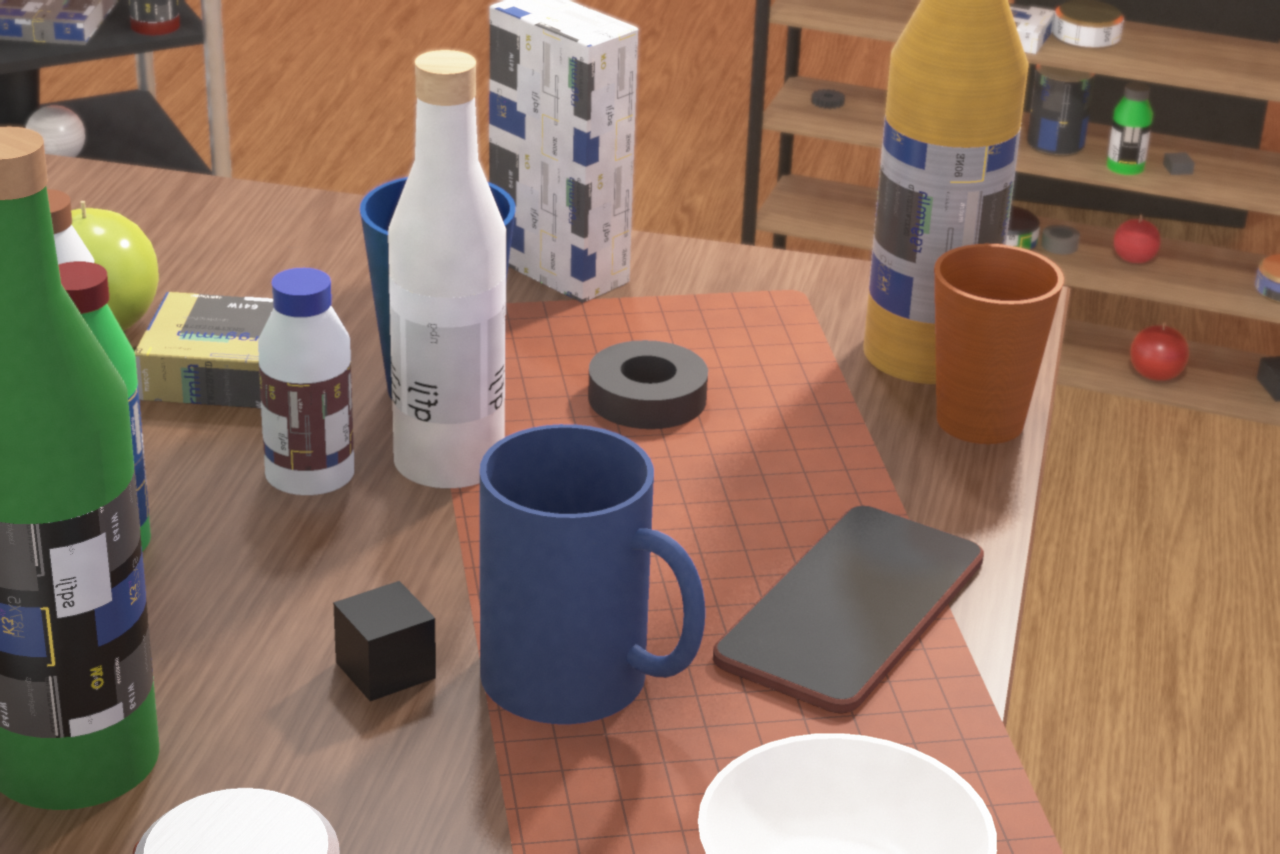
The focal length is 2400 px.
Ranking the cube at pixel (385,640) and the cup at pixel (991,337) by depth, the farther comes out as the cup.
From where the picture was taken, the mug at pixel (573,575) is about 3 ft away.
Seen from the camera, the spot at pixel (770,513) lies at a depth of 4 ft.
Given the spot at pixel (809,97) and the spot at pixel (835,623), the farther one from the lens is the spot at pixel (809,97).
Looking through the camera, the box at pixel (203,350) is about 4 ft away.
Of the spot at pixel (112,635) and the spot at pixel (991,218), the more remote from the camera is the spot at pixel (991,218).
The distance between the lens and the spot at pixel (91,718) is 3 ft.
